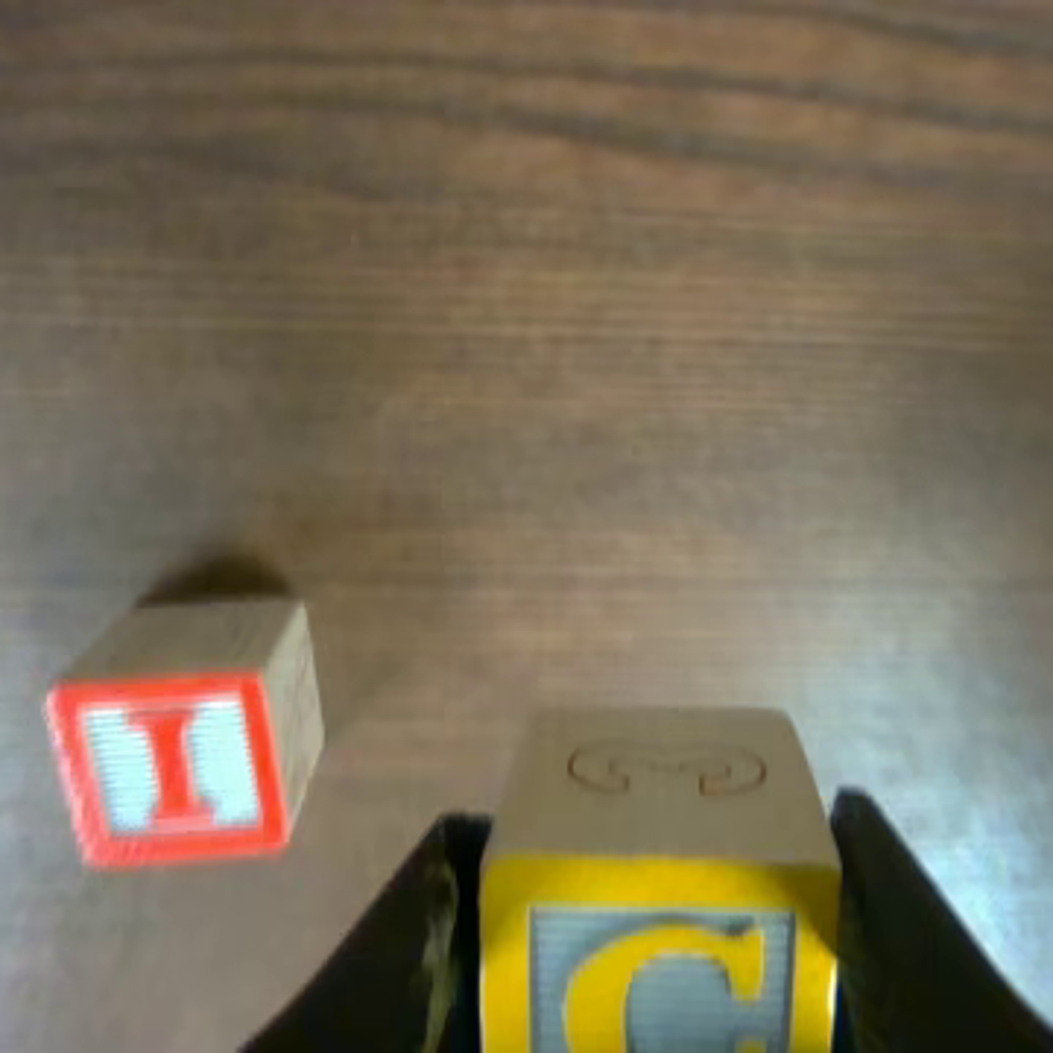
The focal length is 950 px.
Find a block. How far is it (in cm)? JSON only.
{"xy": [662, 861], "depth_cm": 7.7}
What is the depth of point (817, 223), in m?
0.155
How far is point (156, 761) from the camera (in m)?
0.137
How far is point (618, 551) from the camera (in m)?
0.167
